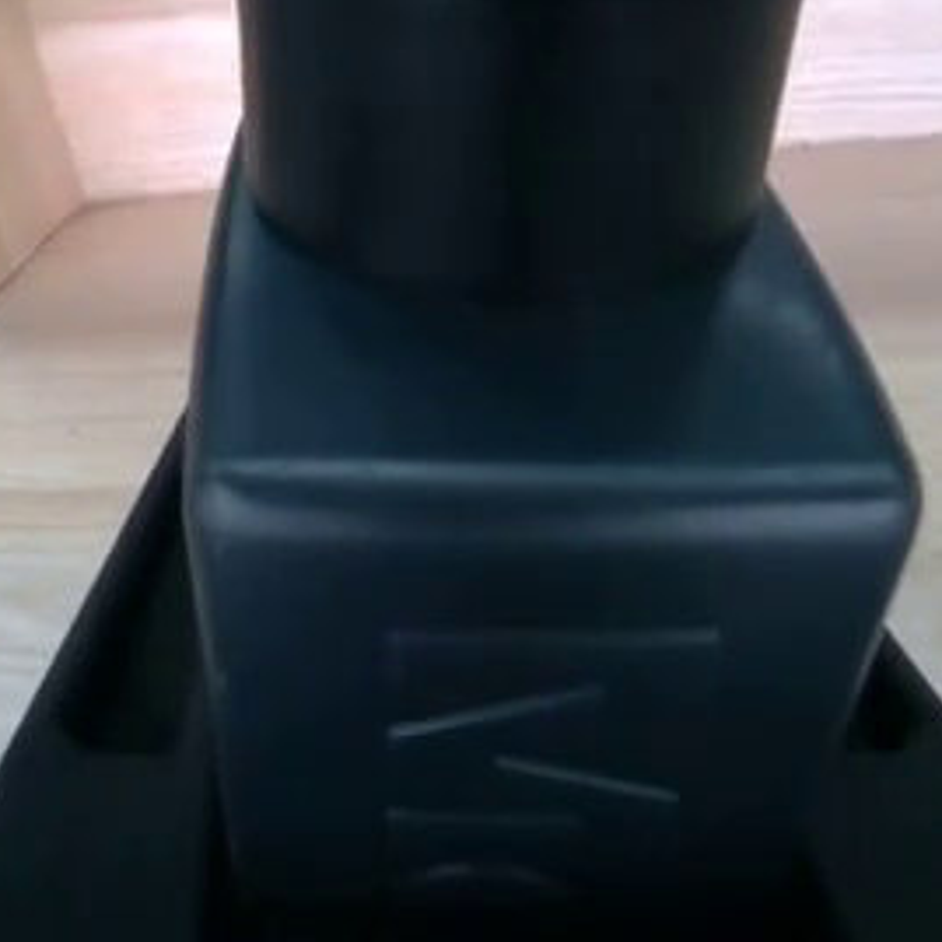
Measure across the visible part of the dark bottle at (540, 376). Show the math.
True size ≈ 3.7 cm
Opposite edges: (197, 376), (873, 376)
Apparent size = 873 − 197 = 676 px
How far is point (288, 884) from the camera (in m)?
0.074
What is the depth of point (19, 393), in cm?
40.0
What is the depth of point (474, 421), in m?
0.060
